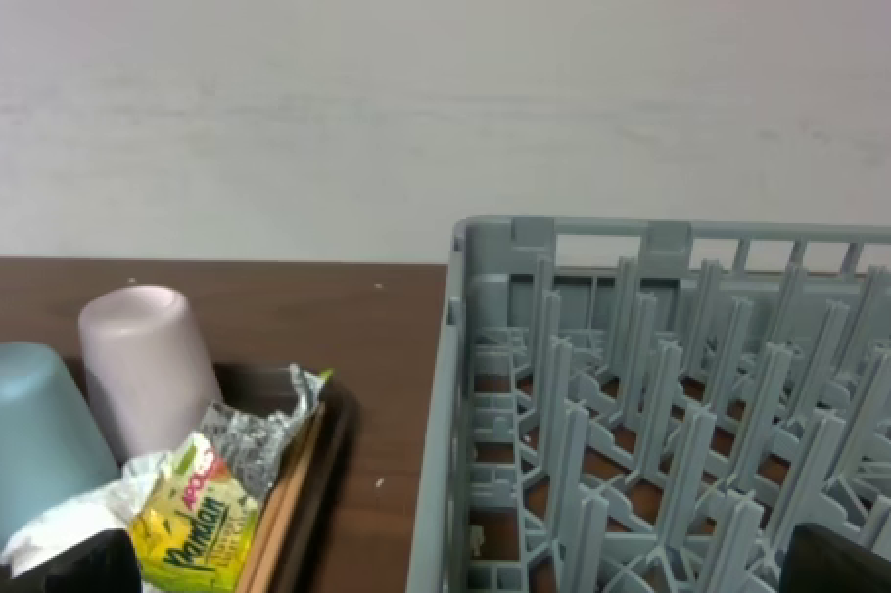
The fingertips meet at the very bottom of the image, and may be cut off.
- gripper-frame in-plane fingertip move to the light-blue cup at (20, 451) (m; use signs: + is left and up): (+0.196, -0.086)
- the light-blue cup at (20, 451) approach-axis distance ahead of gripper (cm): 16.2
